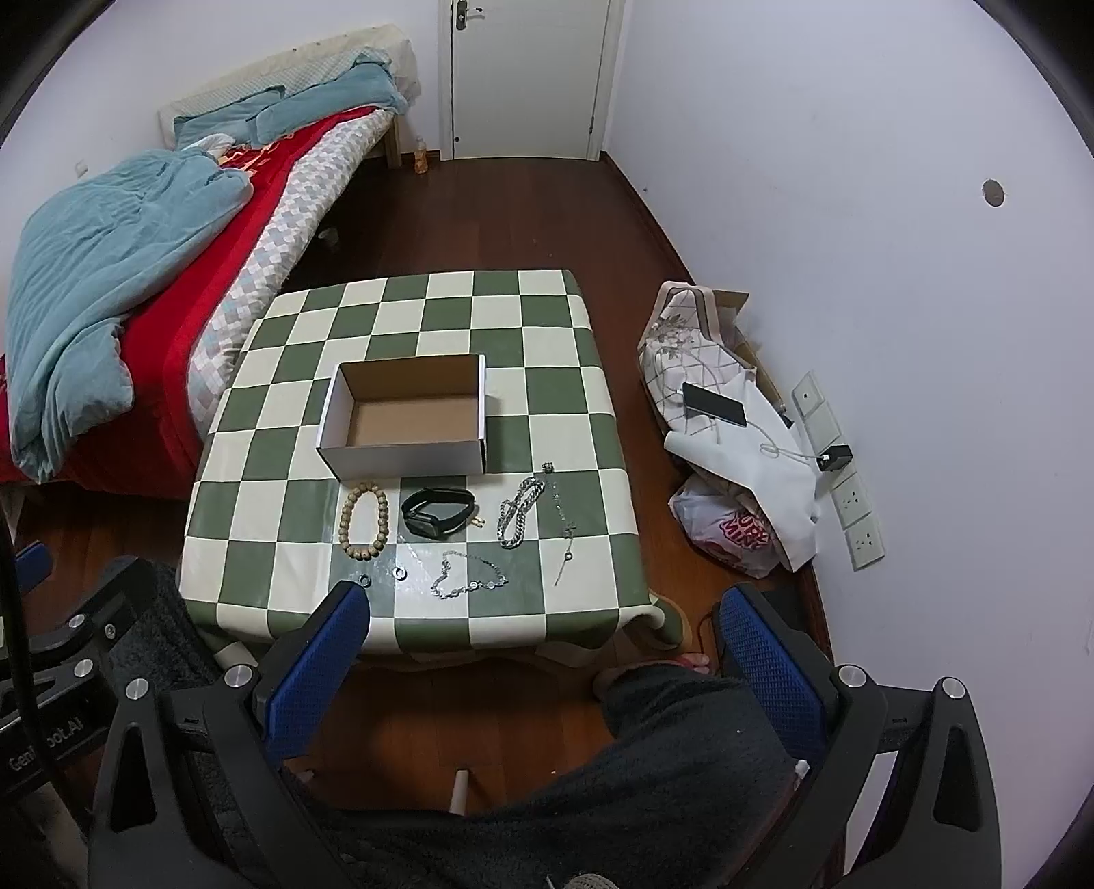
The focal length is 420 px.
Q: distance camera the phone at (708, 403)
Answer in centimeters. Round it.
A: 87 cm
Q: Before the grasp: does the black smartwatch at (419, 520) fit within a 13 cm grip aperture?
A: yes
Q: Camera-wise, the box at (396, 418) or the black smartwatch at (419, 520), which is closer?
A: the black smartwatch
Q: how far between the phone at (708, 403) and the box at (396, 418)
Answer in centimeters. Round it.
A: 66 cm
